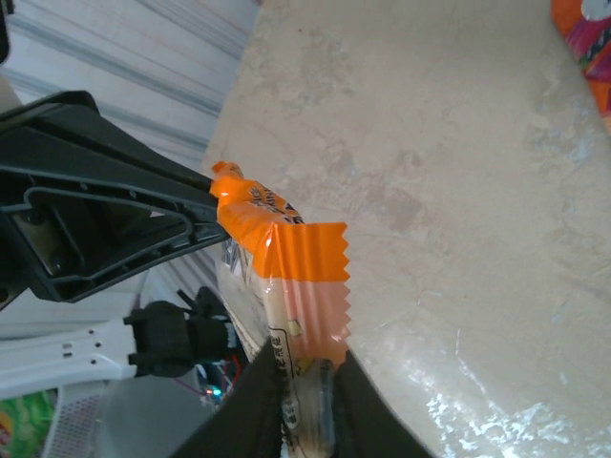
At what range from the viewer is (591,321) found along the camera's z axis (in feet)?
0.907

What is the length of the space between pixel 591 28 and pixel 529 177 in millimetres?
119

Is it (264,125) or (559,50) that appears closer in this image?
(559,50)

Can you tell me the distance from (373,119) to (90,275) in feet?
1.210

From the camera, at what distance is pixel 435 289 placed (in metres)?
0.360

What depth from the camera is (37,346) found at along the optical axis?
0.390 metres

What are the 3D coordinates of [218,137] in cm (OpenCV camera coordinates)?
(-15.1, -15.7, 66.6)

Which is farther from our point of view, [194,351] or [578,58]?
[194,351]

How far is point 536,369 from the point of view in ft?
0.969

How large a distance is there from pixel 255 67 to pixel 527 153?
1.479ft

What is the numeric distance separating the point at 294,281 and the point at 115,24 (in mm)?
659

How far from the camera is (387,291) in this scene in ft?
1.298

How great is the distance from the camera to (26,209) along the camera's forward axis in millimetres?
124

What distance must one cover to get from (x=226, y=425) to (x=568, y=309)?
317 mm

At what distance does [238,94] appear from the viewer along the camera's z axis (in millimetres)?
642

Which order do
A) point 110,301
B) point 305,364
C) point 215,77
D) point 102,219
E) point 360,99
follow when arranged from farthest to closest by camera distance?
1. point 110,301
2. point 215,77
3. point 360,99
4. point 102,219
5. point 305,364

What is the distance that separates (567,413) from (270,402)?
31.1 centimetres

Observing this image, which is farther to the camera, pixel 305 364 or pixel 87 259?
pixel 87 259

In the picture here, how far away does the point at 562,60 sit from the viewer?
0.313 metres

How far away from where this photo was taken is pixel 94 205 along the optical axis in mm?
141

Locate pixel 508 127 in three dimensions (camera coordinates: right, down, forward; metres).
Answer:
(0.184, -0.089, 0.335)

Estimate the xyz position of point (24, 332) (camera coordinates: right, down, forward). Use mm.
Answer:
(-508, 193, 678)

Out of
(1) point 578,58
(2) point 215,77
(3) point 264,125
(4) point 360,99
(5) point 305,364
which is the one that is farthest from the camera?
(2) point 215,77
